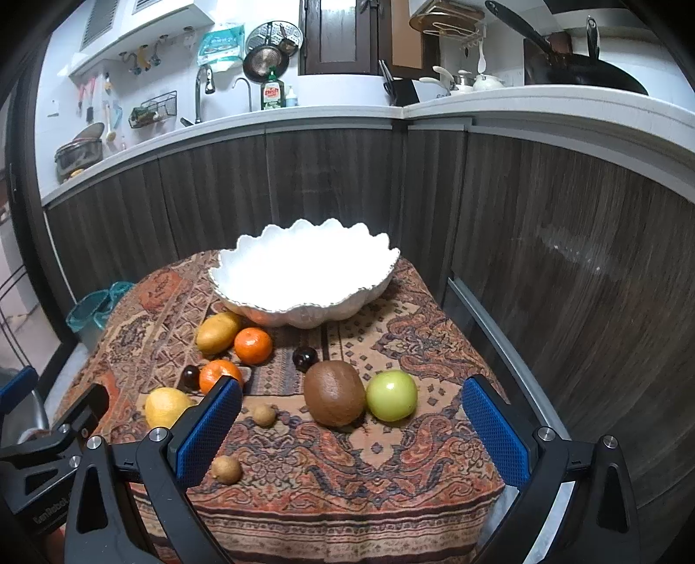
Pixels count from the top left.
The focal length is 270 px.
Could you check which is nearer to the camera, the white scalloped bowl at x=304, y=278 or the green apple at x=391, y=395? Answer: The green apple is in front.
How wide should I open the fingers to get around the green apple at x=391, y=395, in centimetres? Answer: I'd say 4.6 centimetres.
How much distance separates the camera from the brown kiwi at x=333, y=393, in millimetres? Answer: I'd say 215 millimetres.
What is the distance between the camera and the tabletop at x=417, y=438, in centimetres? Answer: Roughly 21.6 centimetres from the viewpoint.
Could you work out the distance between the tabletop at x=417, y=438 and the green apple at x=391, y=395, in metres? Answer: My estimate is 0.052 metres.
